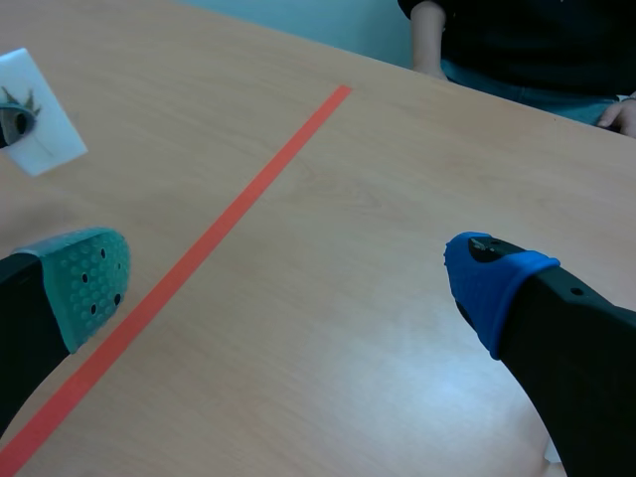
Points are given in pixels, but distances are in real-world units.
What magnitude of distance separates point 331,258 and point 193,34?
0.49 metres

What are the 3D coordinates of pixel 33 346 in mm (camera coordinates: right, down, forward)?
(-63, 24, 83)

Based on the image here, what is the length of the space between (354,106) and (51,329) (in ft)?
1.63

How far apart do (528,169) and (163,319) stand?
441 millimetres

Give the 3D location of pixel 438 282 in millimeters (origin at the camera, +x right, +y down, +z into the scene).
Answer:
(109, 44, 370)

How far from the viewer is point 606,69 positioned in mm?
709

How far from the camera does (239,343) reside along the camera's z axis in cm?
32.3

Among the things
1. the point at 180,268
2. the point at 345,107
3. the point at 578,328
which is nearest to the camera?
the point at 578,328

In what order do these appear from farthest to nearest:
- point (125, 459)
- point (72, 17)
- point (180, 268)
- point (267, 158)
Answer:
point (72, 17)
point (267, 158)
point (180, 268)
point (125, 459)

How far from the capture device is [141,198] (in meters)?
0.41

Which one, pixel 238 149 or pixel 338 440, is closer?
pixel 338 440

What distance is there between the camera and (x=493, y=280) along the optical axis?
0.326 feet

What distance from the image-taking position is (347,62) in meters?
0.60

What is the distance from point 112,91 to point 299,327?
43.0 cm

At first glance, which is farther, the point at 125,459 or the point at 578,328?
the point at 125,459

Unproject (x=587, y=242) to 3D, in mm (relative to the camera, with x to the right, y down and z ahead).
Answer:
(281, 7, 410)

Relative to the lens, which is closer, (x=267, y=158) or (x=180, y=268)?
(x=180, y=268)

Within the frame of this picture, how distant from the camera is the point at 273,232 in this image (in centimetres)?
39.5

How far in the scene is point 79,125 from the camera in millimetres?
481

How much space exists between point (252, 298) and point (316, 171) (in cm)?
17.5

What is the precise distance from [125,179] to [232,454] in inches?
12.21

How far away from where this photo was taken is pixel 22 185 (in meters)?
0.42

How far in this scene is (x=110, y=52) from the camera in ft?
1.93
